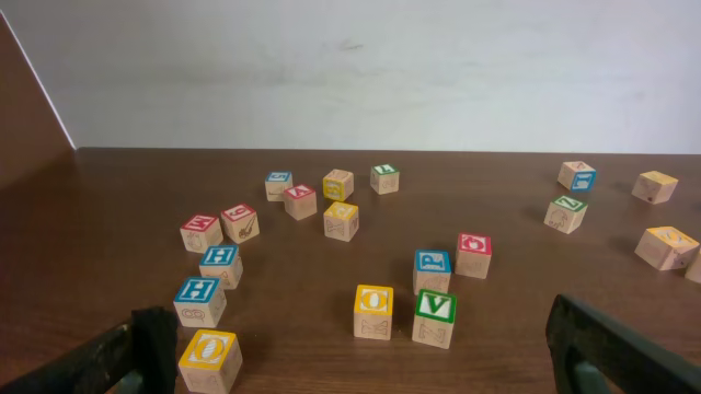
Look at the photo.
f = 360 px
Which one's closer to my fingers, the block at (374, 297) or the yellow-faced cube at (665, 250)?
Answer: It's the block.
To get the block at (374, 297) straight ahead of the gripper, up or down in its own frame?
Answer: Go down.
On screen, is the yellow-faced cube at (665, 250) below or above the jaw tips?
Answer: The yellow-faced cube at (665, 250) appears above the jaw tips in the photo.
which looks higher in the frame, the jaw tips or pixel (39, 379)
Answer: The jaw tips are higher in the frame.
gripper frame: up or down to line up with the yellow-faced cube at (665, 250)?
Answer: Go down.
